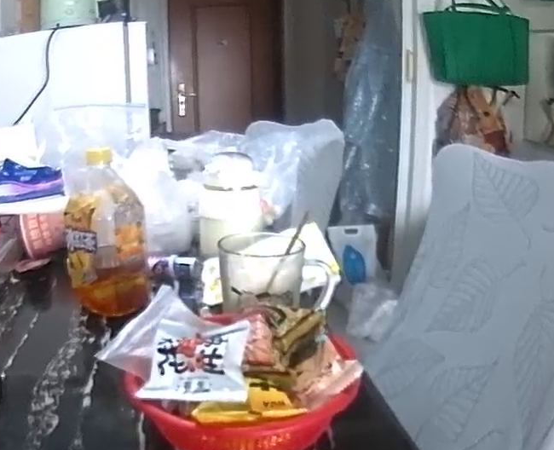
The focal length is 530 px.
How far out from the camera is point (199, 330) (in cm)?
35.5

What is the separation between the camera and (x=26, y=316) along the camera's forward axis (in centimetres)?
59.5

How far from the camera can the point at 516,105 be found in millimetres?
2194

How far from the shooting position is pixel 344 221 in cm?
248.7

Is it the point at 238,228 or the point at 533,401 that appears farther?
the point at 238,228

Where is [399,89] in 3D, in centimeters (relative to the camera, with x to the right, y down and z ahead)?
(52.8, -60.0, 219.9)

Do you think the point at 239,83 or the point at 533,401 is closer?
the point at 533,401

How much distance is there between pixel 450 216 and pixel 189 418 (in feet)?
1.822

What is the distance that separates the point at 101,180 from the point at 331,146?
15.24 inches

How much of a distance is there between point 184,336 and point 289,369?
0.273 feet

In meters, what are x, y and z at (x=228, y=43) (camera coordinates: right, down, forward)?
(-0.352, -1.453, 3.998)

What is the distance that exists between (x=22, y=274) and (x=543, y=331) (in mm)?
735

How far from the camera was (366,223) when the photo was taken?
7.916 feet

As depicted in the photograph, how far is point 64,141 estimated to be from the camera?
0.899 meters

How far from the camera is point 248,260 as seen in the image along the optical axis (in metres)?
0.475

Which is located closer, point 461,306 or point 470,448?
point 470,448

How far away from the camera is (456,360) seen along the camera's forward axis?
2.113 ft

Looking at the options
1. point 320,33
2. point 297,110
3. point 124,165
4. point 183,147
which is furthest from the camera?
point 297,110

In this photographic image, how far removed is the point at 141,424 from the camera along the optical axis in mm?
393

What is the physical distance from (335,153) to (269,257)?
0.419 m

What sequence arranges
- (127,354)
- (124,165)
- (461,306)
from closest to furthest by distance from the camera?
(127,354), (461,306), (124,165)

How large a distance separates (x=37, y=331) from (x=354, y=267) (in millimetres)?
1870

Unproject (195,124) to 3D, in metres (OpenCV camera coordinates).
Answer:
(-0.626, -0.806, 4.091)
